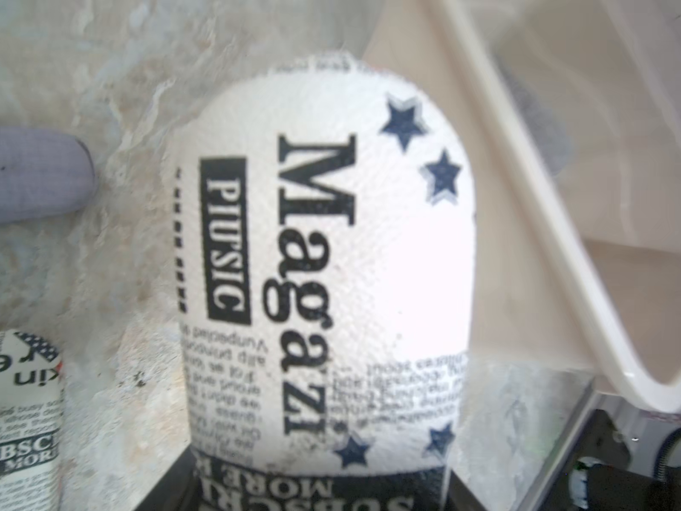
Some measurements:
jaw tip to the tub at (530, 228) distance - 6.5 inches
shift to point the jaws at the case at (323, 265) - Right: 0.1 inches and up: 2.4 inches
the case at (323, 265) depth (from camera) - 2.3 inches
